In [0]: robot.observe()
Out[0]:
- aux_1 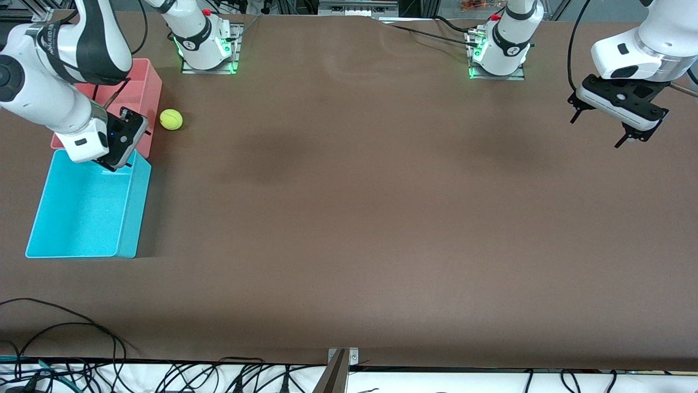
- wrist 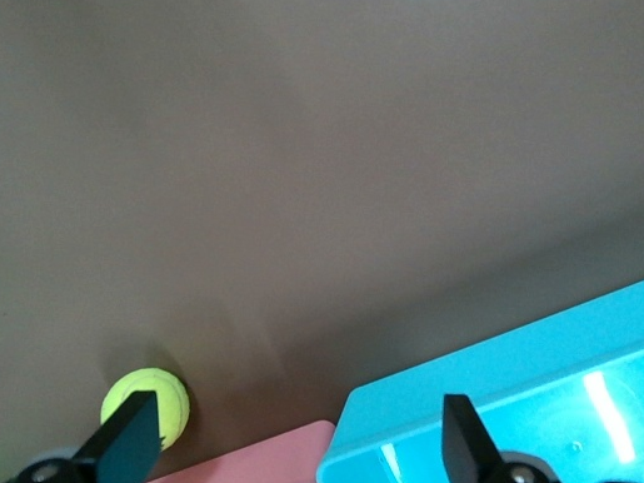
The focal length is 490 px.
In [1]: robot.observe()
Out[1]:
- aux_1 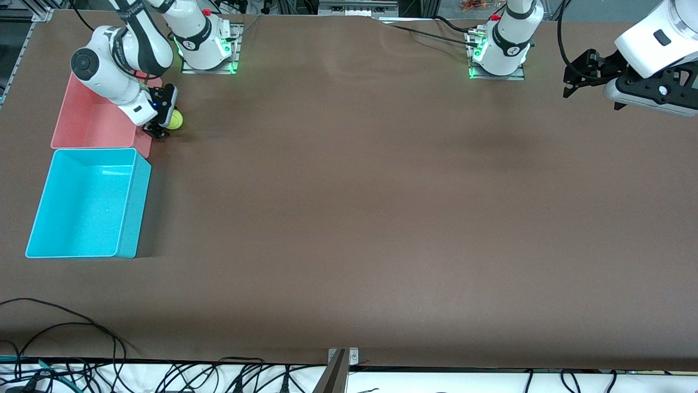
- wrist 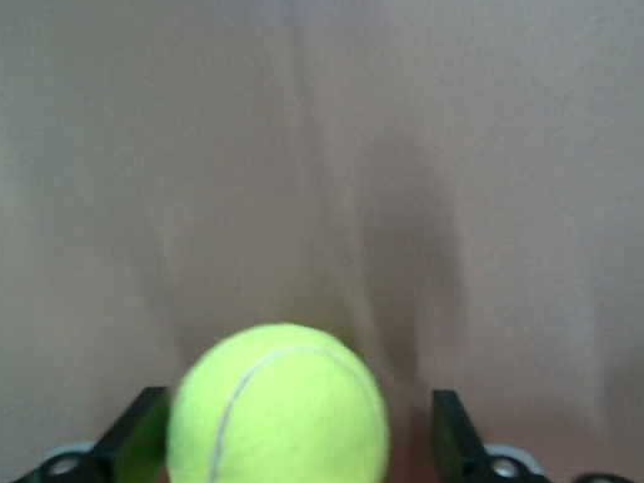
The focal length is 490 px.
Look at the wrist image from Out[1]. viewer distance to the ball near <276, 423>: 0.128 meters
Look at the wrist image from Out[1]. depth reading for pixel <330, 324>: 0.172 meters
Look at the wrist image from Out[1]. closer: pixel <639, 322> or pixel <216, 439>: pixel <216, 439>
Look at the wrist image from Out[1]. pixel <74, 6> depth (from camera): 0.173 meters
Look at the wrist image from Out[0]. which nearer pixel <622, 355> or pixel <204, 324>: pixel <622, 355>
